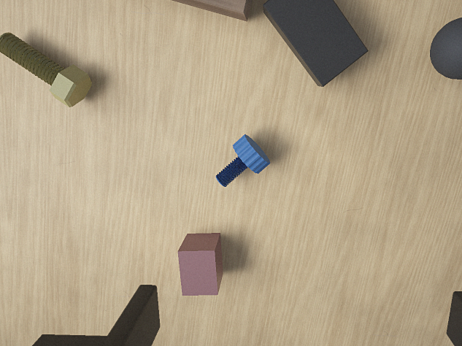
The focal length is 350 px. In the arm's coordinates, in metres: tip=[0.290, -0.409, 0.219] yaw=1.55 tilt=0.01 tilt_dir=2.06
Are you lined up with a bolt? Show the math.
Bolt: pixel (246, 158)
Spot straight below the gripper: (283, 172)
Offset right in the picture: about -0.027 m
Offset up in the picture: about 0.017 m
Picture right, in the arm's axes = (cos(yaw), sin(yaw)) = (cos(1.55), sin(1.55)) = (0.021, 1.000)
Picture up, in the arm's axes = (-sin(yaw), cos(yaw)) = (-1.000, 0.021)
Move = offset right * picture right + offset up * picture up = -0.027 * (0.021, 1.000) + 0.017 * (-1.000, 0.021) = (-0.018, -0.027) m
Target = tip + move = (0.290, -0.409) + (-0.018, -0.027) = (0.272, -0.436) m
Length of the move = sqrt((-0.018)^2 + (-0.027)^2) = 0.032 m
Lined up (within 0.02 m)? 0.032 >= 0.02, so no
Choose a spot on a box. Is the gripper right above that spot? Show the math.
Box: pixel (315, 33)
Spot straight below the gripper: (283, 172)
Offset right in the picture: about 0.018 m
Offset up in the picture: about 0.100 m
Picture right, in the arm's axes = (cos(yaw), sin(yaw)) = (cos(1.55), sin(1.55)) = (0.021, 1.000)
Picture up, in the arm's axes = (-sin(yaw), cos(yaw)) = (-1.000, 0.021)
Move = offset right * picture right + offset up * picture up = 0.018 * (0.021, 1.000) + 0.100 * (-1.000, 0.021) = (-0.100, 0.020) m
Target = tip + move = (0.290, -0.409) + (-0.100, 0.020) = (0.190, -0.389) m
Length of the move = sqrt((-0.100)^2 + 0.020^2) = 0.102 m
Lined up (within 0.02 m)? 0.102 >= 0.02, so no
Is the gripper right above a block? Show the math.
Block: pixel (201, 264)
Spot straight below the gripper: (283, 172)
Offset right in the picture: about -0.063 m
Offset up in the picture: about -0.064 m
Picture right, in the arm's axes = (cos(yaw), sin(yaw)) = (cos(1.55), sin(1.55)) = (0.021, 1.000)
Picture up, in the arm's axes = (-sin(yaw), cos(yaw)) = (-1.000, 0.021)
Move = offset right * picture right + offset up * picture up = -0.063 * (0.021, 1.000) + (-0.064) * (-1.000, 0.021) = (0.063, -0.064) m
Target = tip + move = (0.290, -0.409) + (0.063, -0.064) = (0.353, -0.473) m
Length of the move = sqrt(0.063^2 + (-0.064)^2) = 0.090 m
Lined up (within 0.02 m)? 0.090 >= 0.02, so no
